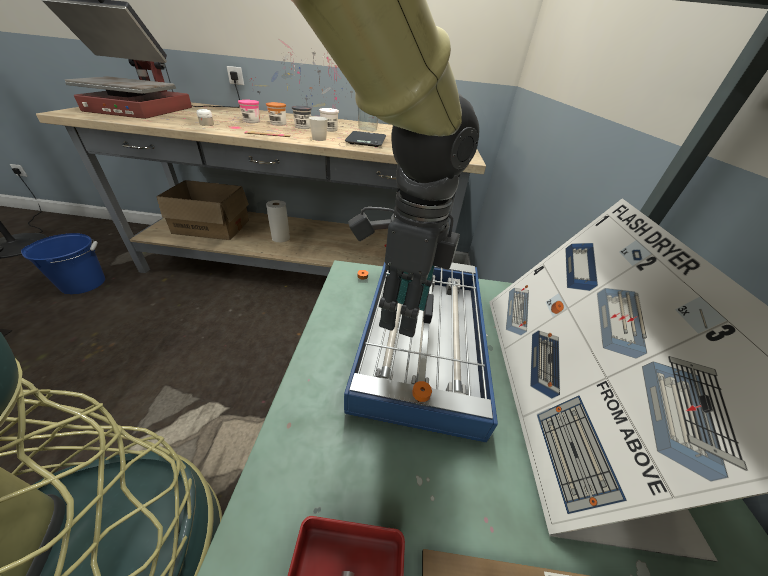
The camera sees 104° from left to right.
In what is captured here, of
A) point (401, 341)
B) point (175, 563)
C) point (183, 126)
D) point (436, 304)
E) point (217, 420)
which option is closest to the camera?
point (401, 341)

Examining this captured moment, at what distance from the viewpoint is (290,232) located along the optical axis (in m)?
2.018

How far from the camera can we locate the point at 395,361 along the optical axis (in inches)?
20.57

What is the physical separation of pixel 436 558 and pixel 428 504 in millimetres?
52

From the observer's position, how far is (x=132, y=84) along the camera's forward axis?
141.9cm

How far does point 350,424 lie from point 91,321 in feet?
6.203

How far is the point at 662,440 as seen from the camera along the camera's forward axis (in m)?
0.313

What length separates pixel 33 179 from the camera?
230.5 cm

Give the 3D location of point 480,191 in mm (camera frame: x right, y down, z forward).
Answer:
(636, -636, 2005)

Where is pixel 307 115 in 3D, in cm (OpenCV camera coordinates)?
(-37.8, -85.3, 150.6)

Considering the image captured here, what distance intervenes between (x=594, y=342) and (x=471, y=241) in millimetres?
1884

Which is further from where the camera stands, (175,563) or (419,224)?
(175,563)

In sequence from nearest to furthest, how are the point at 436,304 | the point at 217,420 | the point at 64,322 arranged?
the point at 436,304 → the point at 217,420 → the point at 64,322

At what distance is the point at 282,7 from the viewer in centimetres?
154.8

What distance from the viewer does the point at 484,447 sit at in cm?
43.3

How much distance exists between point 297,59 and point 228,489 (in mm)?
2055

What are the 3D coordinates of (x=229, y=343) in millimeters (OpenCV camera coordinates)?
(-794, 285, 1564)

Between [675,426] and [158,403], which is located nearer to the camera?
[675,426]

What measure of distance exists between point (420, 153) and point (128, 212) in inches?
116.38

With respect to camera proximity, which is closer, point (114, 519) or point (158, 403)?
point (114, 519)

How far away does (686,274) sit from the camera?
0.374m

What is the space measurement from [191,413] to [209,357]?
293 mm

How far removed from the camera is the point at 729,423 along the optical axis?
28.0 centimetres
